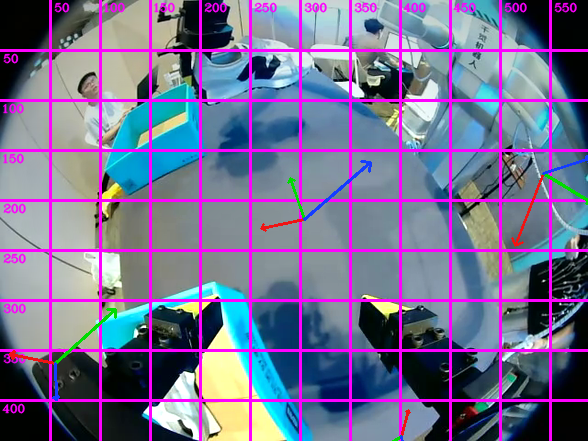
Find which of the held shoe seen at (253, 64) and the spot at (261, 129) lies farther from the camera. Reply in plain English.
The more distant is the spot at (261, 129).
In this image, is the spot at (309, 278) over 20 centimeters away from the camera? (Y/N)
Y
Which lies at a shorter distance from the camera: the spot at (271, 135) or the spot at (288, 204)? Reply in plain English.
The spot at (288, 204), by the look of it.
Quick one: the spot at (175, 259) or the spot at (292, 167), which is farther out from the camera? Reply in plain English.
It would be the spot at (292, 167).
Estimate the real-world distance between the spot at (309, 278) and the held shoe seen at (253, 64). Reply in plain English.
Around 44.4 centimeters.
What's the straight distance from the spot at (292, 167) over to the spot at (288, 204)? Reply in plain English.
Close to 11.4 centimeters.
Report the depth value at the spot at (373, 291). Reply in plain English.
It's roughly 36.4 centimeters from the lens.
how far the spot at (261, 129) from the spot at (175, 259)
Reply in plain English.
They're about 46.1 centimeters apart.
